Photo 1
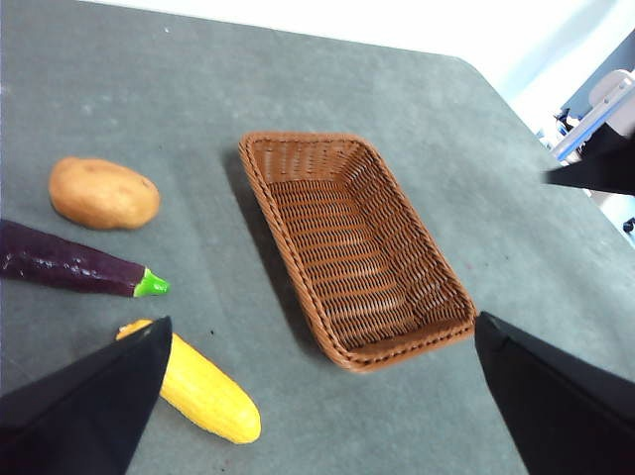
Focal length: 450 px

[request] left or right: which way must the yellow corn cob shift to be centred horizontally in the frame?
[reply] Right
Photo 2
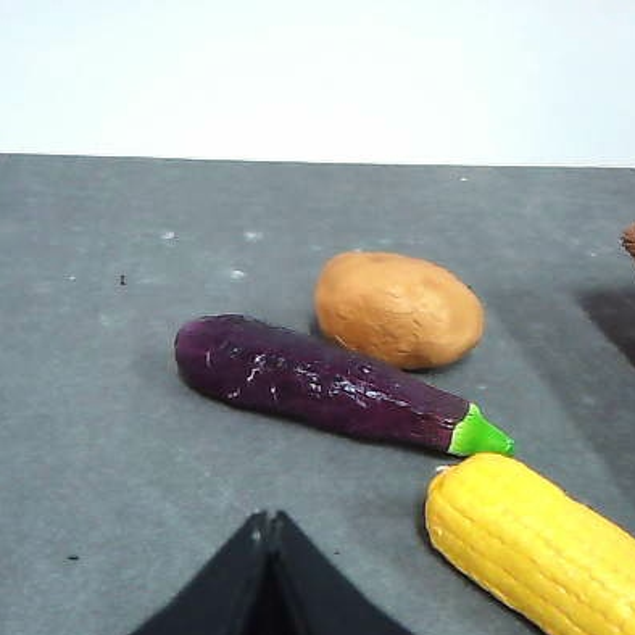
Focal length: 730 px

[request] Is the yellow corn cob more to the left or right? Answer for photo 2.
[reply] Right
